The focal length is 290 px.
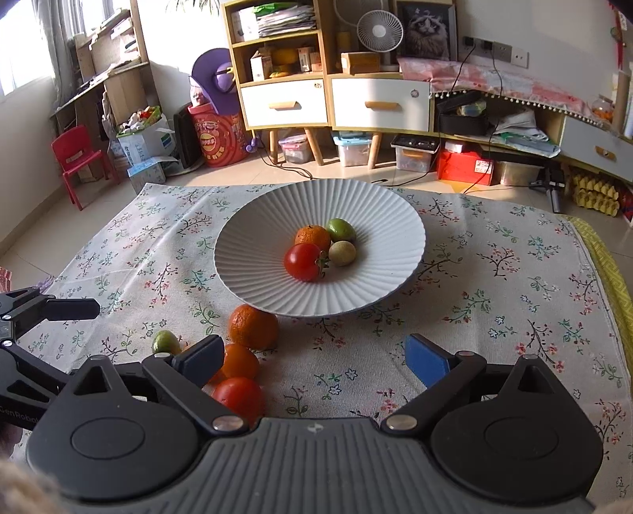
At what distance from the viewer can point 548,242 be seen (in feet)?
0.916

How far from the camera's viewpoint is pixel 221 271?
0.260 m

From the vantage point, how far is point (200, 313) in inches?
10.68

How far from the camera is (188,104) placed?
122.6cm

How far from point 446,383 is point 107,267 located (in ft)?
1.447

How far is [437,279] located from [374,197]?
0.395ft

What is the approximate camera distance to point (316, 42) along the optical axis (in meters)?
0.942

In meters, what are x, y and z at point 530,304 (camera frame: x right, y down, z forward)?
(0.207, 0.034, 0.224)

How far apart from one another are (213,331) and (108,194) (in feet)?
5.677

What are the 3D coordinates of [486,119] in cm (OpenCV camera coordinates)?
(61.8, -53.4, 82.6)

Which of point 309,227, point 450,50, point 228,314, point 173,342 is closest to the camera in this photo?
point 173,342

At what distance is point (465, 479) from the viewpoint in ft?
0.116

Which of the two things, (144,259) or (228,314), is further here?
(144,259)

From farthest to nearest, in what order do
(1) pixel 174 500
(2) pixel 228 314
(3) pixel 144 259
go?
(3) pixel 144 259
(2) pixel 228 314
(1) pixel 174 500

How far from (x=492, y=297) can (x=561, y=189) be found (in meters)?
1.034

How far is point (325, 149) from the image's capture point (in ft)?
3.986

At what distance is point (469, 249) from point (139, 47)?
1.987 meters

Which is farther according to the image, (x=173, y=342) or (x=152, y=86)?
(x=152, y=86)

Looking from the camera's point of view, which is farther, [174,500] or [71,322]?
[71,322]

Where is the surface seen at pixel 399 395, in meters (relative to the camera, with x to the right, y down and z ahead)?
(0.062, 0.091, 0.193)

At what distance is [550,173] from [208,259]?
46.79 inches

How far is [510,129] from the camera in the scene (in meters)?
0.809

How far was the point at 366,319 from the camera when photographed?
0.247 metres
